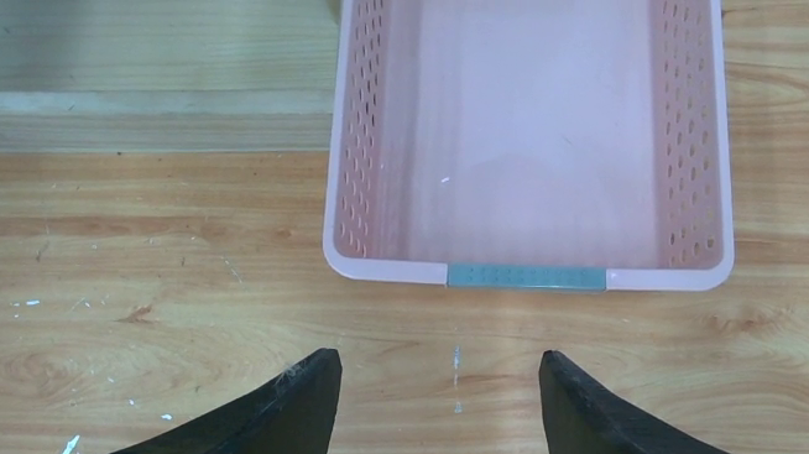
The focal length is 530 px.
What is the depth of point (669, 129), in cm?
34.1
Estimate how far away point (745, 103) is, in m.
0.370
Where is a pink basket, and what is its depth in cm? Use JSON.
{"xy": [528, 145], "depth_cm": 36.6}
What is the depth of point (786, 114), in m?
0.368
